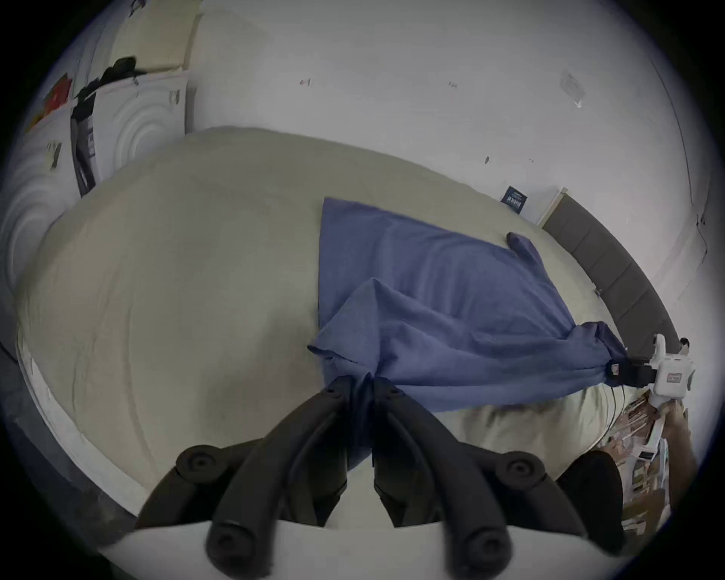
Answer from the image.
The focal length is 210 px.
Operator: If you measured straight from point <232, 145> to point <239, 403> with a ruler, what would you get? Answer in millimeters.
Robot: Close to 725 mm.
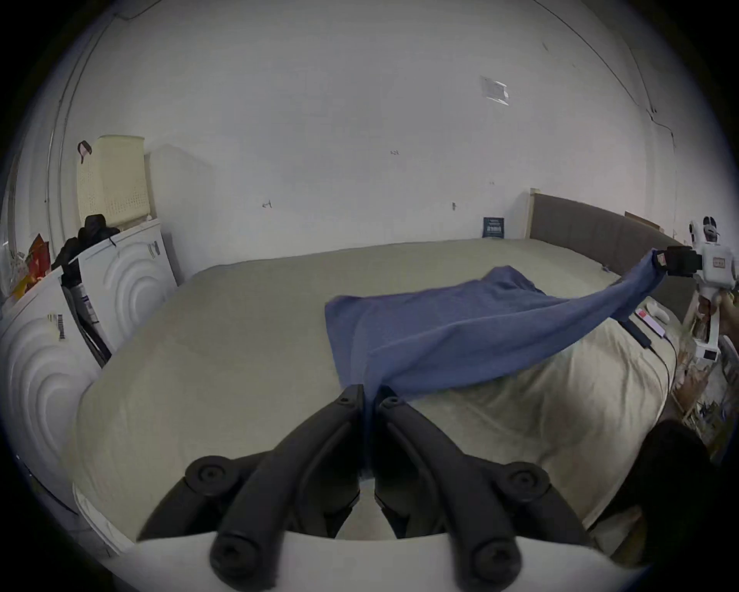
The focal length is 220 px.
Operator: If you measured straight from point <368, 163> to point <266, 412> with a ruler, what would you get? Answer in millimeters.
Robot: Close to 1055 mm.
